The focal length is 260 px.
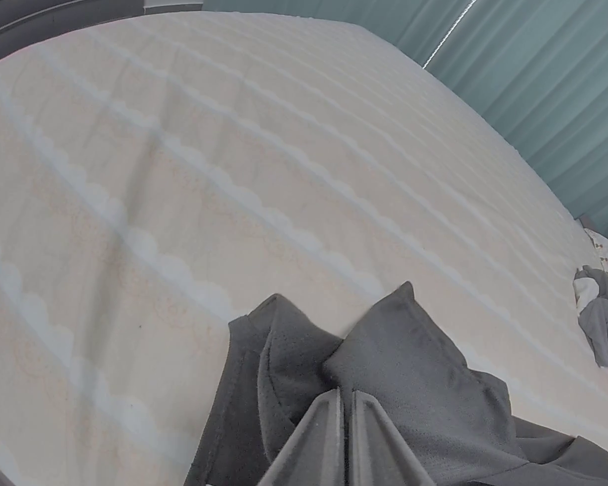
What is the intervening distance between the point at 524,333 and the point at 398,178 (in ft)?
0.83

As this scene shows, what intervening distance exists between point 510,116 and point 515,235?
47.36 inches

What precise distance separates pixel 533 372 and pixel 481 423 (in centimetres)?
14.6

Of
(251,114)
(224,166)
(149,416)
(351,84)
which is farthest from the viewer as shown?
(351,84)

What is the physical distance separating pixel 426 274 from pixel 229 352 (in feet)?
0.61

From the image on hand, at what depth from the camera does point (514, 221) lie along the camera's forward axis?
39.4cm

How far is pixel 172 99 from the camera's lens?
9.34 inches

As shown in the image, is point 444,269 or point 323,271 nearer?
point 323,271

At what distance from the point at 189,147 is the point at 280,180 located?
0.08 meters

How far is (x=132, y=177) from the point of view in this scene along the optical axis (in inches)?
6.90

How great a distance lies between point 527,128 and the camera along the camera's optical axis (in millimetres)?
1023

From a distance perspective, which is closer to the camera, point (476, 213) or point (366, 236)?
point (366, 236)

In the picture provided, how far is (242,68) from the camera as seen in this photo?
32.2 centimetres

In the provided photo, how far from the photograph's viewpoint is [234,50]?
0.35 metres

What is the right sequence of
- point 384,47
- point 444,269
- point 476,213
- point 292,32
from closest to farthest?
point 444,269, point 476,213, point 292,32, point 384,47

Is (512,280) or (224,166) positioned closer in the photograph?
(224,166)

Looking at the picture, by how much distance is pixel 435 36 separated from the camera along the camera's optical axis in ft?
3.37

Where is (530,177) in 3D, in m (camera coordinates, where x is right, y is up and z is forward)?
(0.820, 0.265, 0.722)

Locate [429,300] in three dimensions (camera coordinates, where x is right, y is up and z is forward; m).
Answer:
(0.112, -0.051, 0.210)

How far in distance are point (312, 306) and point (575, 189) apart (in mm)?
1848

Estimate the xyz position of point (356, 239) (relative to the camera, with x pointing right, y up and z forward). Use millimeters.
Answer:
(44, 4, 218)

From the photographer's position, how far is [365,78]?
485 millimetres

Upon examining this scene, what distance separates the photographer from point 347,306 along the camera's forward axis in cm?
17.9
